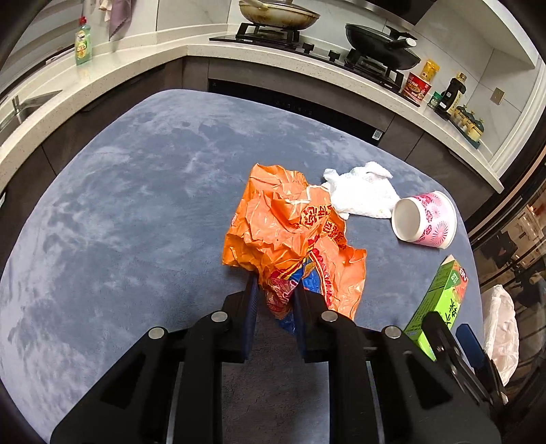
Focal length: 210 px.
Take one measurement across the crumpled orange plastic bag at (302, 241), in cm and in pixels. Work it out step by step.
True size ≈ 8.5 cm
Endpoints: (274, 316), (324, 187)
Apparent size = √((324 - 274)² + (316 - 187)²) = 138 px
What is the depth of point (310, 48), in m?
0.510
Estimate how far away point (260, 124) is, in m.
0.298
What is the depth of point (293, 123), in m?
0.320
